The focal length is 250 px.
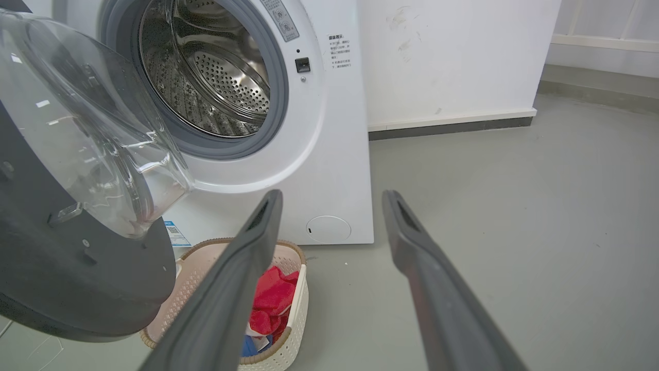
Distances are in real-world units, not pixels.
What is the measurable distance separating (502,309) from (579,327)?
0.461 feet

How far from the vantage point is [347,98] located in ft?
1.39

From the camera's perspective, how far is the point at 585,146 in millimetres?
871

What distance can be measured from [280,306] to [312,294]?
153 millimetres

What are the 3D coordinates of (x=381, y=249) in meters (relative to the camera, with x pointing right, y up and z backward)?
(0.148, -0.175, -0.691)

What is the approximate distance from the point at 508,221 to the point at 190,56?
1029 millimetres

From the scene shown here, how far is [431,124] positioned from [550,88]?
70.7cm

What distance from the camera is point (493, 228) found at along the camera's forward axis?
2.250 ft

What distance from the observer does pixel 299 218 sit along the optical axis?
0.63 m

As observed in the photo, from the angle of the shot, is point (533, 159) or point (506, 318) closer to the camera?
point (506, 318)

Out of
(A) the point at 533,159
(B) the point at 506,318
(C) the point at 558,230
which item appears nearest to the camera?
(B) the point at 506,318

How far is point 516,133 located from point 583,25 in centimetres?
68.1

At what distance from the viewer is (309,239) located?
680mm

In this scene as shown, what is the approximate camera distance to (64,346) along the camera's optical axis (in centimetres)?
59.9

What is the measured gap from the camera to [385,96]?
1.01 metres

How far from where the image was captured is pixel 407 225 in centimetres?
8.8

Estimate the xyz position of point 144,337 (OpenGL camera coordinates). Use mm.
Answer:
(-312, -263, -426)

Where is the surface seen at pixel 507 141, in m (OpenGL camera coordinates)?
(0.700, 0.165, -0.969)

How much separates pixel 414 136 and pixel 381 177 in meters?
0.31

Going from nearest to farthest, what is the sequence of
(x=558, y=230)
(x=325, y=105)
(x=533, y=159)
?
(x=325, y=105) → (x=558, y=230) → (x=533, y=159)

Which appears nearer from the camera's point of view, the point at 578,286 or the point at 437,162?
the point at 578,286

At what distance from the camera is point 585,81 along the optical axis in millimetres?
1127
